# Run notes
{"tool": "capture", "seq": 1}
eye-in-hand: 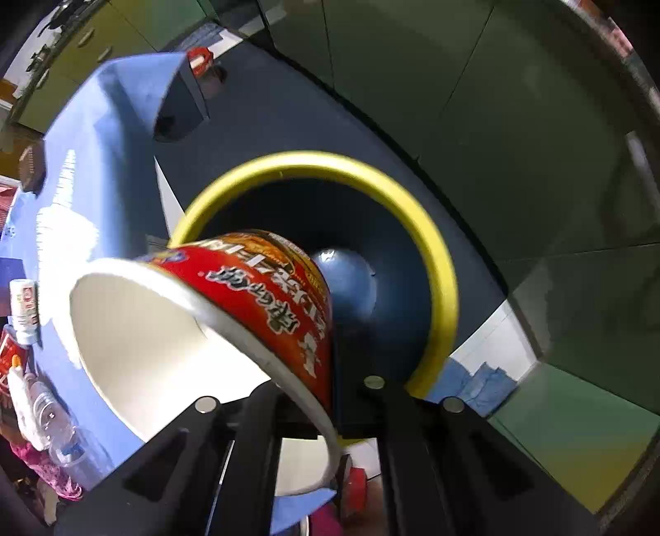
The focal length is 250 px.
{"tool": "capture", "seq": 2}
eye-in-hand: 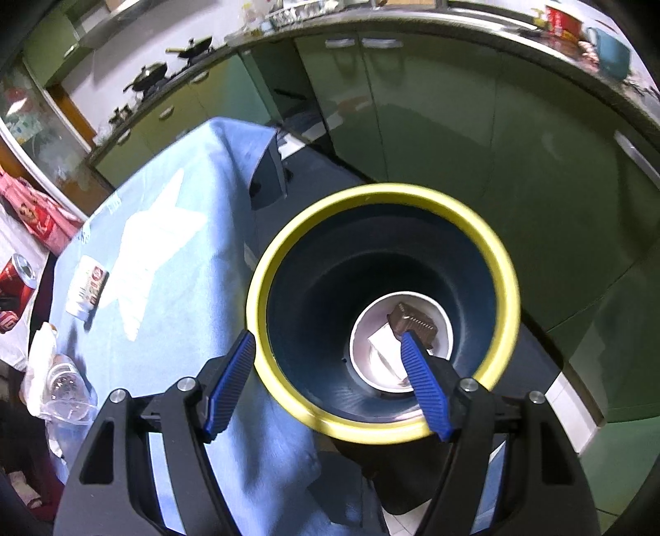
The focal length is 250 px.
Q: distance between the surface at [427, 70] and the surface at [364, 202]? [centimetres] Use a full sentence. A string stretched from the surface at [427, 70] to the surface at [364, 202] would measure 44.7 centimetres.
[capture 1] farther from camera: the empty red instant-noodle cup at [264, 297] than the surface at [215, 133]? nope
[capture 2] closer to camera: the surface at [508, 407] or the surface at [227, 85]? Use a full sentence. The nearer to the camera, of the surface at [508, 407] and the surface at [227, 85], is the surface at [508, 407].
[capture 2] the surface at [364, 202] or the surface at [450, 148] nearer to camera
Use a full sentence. In the comparison between the surface at [364, 202] and the surface at [450, 148], the closer to the camera is the surface at [364, 202].
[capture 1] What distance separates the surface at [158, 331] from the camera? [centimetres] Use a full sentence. The camera's distance to the surface at [158, 331] comes out to 12.0 centimetres.
